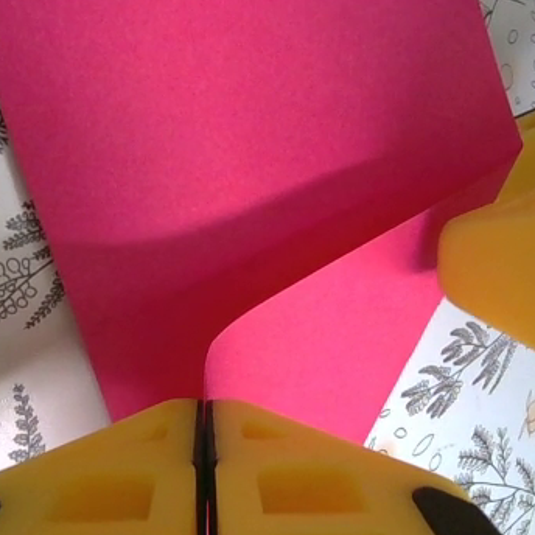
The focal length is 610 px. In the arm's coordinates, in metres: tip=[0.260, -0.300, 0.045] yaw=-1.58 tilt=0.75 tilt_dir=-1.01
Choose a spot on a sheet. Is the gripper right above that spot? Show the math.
Sheet: at (220, 80)
Where the gripper would land: (115, 377)
Error right in the image: about 0.018 m
Error up in the image: about 0.056 m
Image right, in the arm's axes = (cos(yaw), sin(yaw)) = (cos(-1.58), sin(-1.58)) = (-0.009, -1.000)
Image up, in the arm's axes = (-sin(yaw), cos(yaw)) = (1.000, -0.009)
Move = error right * image right + error up * image up = 0.018 * (-0.009, -1.000) + 0.056 * (1.000, -0.009) = (0.056, -0.019) m
New position = tip + move = (0.260, -0.300) + (0.056, -0.019) = (0.316, -0.319) m
Length of the move = sqrt(0.056^2 + (-0.019)^2) = 0.059 m
Lined up (within 0.02 m)? 0.059 >= 0.02, so no
